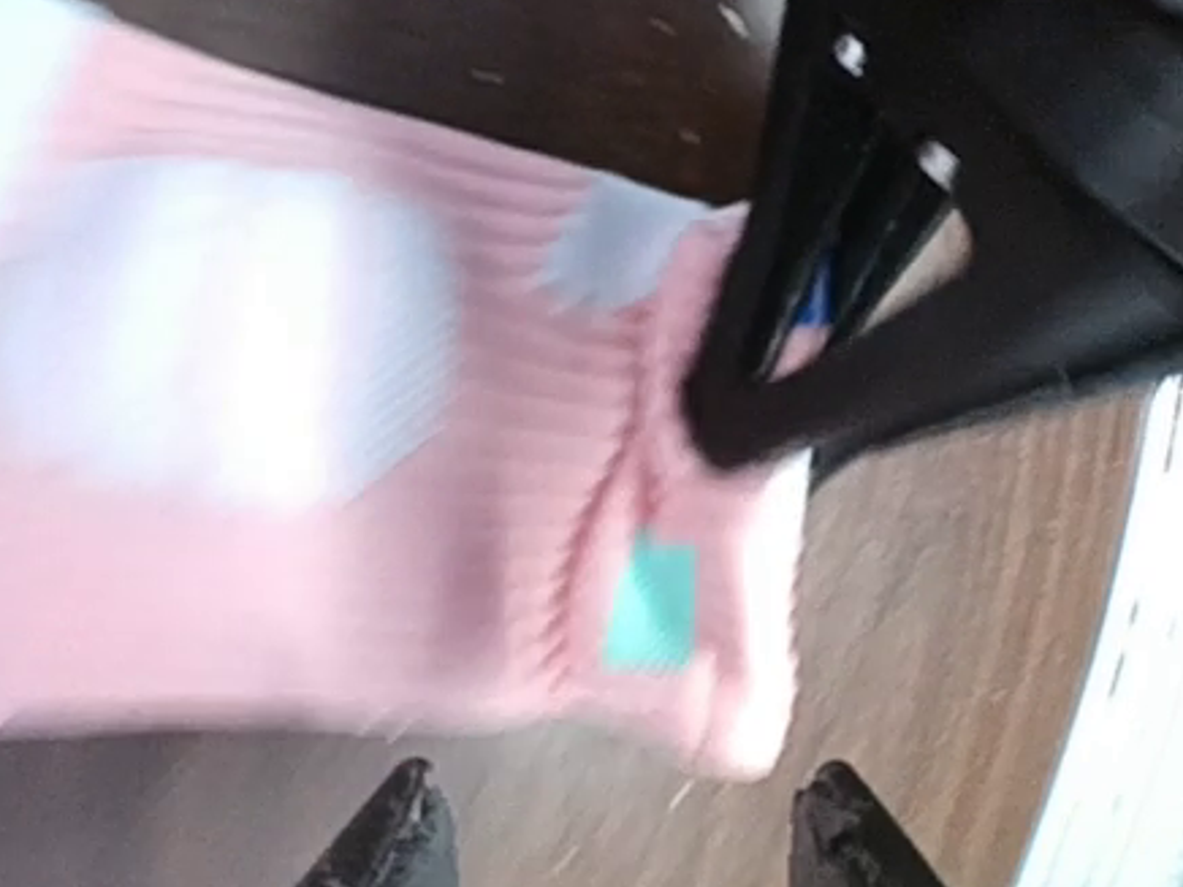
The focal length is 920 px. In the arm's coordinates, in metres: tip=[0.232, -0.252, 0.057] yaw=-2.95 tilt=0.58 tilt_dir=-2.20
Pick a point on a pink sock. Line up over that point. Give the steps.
Pink sock: pixel (240, 394)
Where the gripper would land: (489, 658)
Gap right in the image ~ -0.035 m
Gap up in the image ~ 0.044 m
Image right, in the arm's axes = (cos(yaw), sin(yaw)) = (cos(-2.95), sin(-2.95)) = (-0.982, -0.190)
Image up, in the arm's axes = (-sin(yaw), cos(yaw)) = (0.190, -0.982)
Move = gap right * image right + gap up * image up = -0.035 * (-0.982, -0.190) + 0.044 * (0.190, -0.982) = (0.043, -0.037) m
Goal = tip + move = (0.232, -0.252) + (0.043, -0.037) = (0.275, -0.289) m
Length of the move = sqrt(0.043**2 + (-0.037)**2) = 0.057 m
Lined up already (within 0.02 m)? 0.057 >= 0.02, so no
